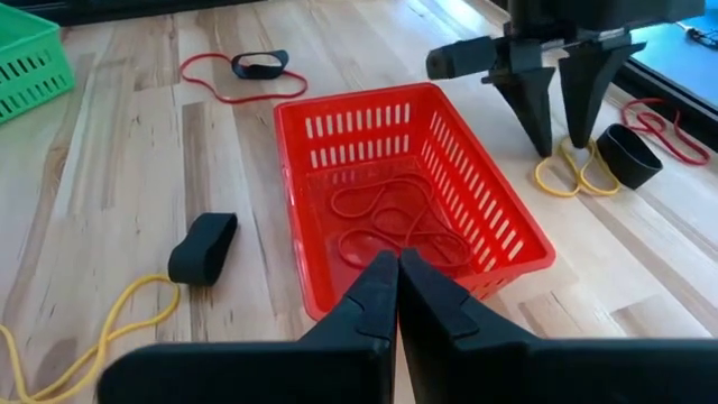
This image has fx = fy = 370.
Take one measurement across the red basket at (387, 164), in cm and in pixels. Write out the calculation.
True size ≈ 11.4 cm
Opposite edges: (289, 214), (507, 182)
Size in pixels = √((507 − 289)² + (214 − 182)²) = 220 px
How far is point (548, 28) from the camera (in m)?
0.242
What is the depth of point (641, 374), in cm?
3.5
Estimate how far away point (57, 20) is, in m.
0.440
